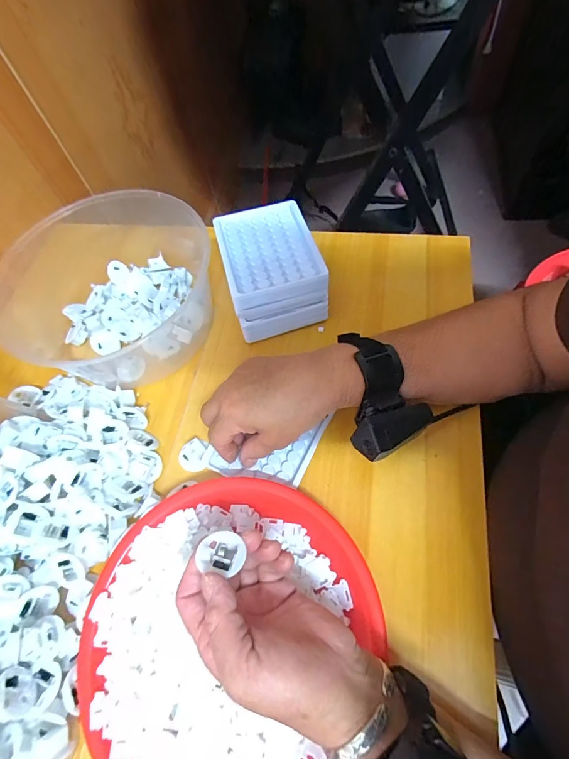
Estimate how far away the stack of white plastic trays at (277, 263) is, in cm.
42.7
